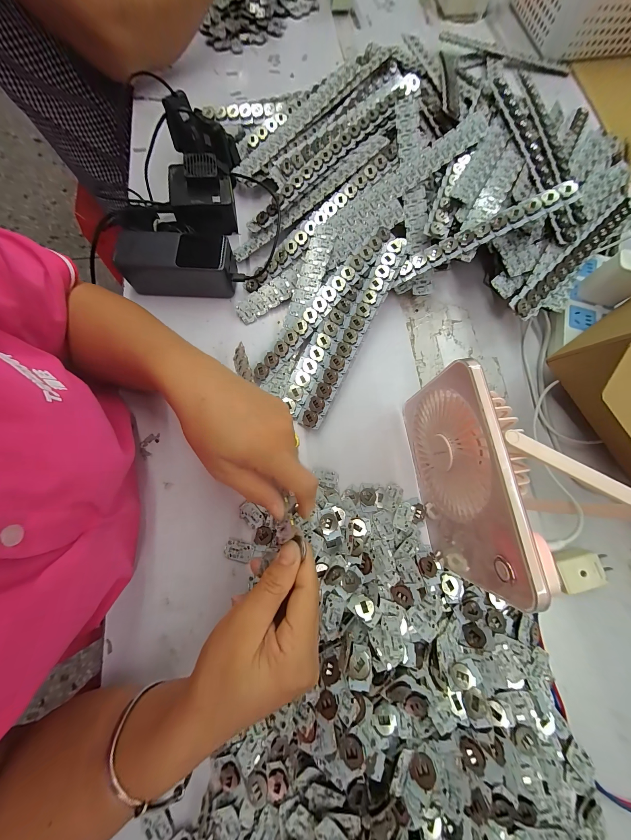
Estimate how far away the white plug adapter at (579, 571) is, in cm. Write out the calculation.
Endpoints: (556, 569), (611, 569)
Actual size ≈ 5.8 cm
Apparent size = 611 - 556 = 55 px
Focal length ≈ 260 px
Depth = focal length × actual size / apparent size = 260 × 5.8 / 55 = 27.4 cm
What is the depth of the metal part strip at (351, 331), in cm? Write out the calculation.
Endpoints: (393, 236), (297, 421)
Actual size ≈ 24.9 cm
Apparent size = √((393 - 297)² + (421 - 236)²) = 208 px
Depth = focal length × actual size / apparent size = 260 × 24.9 / 208 = 31.1 cm
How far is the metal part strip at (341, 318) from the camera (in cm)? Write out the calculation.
Endpoints: (387, 229), (293, 415)
Actual size ≈ 25.6 cm
Apparent size = √((387 - 293)² + (415 - 229)²) = 208 px
Depth = focal length × actual size / apparent size = 260 × 25.6 / 208 = 32.0 cm
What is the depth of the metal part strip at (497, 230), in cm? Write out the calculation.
Endpoints: (398, 275), (579, 186)
Actual size ≈ 23.3 cm
Apparent size = √((579 - 398)² + (275 - 186)²) = 202 px
Depth = focal length × actual size / apparent size = 260 × 23.3 / 202 = 30.0 cm
